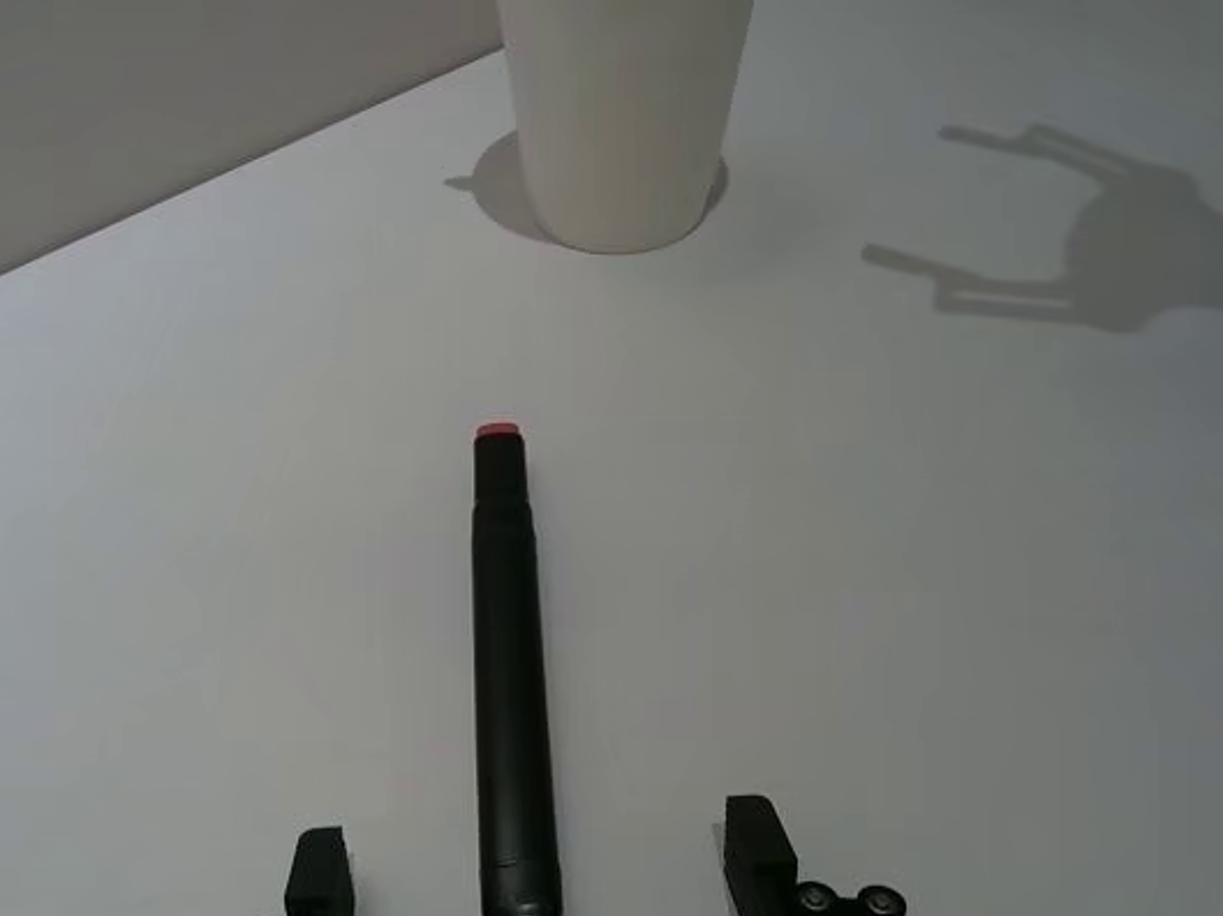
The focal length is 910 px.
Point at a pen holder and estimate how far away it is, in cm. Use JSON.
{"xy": [623, 82], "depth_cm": 25.5}
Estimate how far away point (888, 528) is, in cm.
23.8
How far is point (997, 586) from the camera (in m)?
0.227
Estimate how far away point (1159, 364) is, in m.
0.269
